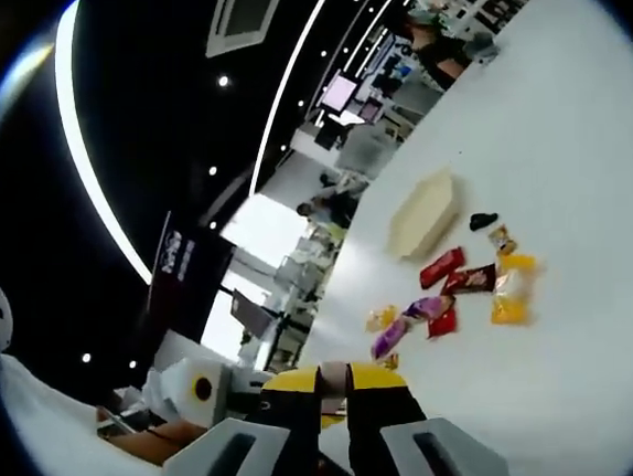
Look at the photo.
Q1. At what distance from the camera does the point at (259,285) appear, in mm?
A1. 4986 mm

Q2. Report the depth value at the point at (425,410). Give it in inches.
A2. 7.2 in

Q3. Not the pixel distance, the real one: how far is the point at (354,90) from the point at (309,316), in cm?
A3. 290.6 cm

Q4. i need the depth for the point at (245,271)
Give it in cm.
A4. 504.4 cm

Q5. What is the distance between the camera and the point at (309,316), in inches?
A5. 111.2 in

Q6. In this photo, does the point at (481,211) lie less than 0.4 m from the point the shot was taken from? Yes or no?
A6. yes

